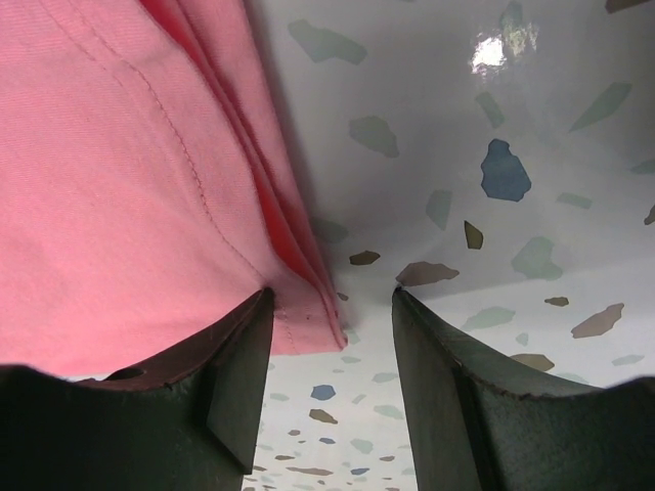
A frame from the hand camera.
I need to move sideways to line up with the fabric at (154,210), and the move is 57 mm left.
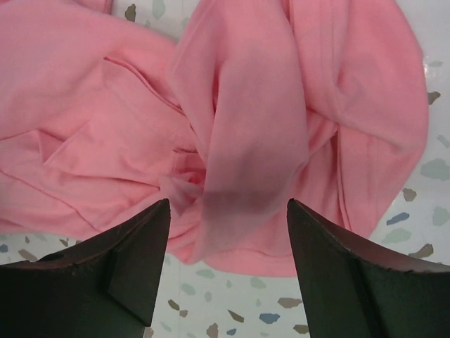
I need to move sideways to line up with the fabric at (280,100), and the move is 30 mm right.
